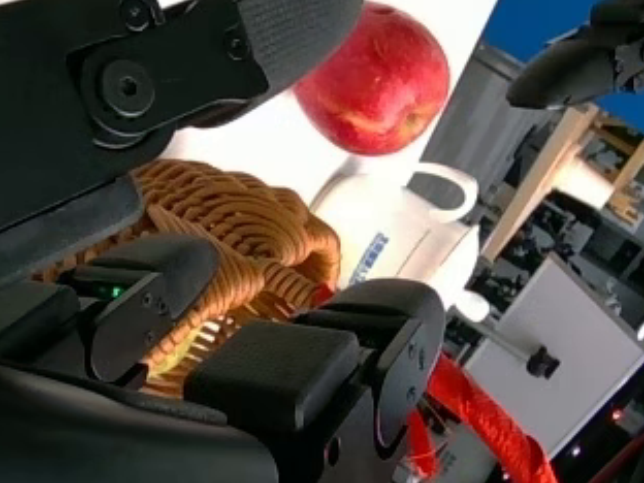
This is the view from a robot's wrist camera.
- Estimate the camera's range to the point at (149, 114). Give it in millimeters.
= 86
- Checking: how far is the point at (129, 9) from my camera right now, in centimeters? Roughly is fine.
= 9
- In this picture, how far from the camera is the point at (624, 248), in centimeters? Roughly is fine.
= 596
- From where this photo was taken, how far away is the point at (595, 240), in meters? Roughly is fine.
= 5.96
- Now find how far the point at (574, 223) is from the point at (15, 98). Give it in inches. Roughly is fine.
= 243
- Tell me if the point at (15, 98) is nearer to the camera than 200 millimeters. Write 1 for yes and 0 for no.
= 1
